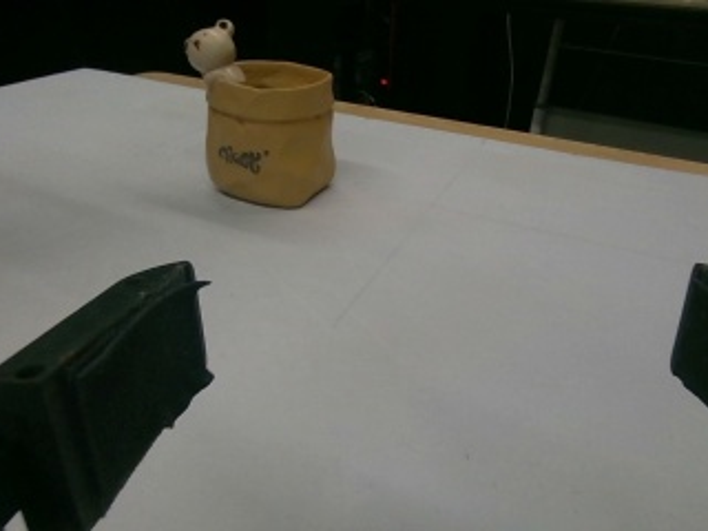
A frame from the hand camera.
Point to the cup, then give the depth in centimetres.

(266, 133), 28.9 cm

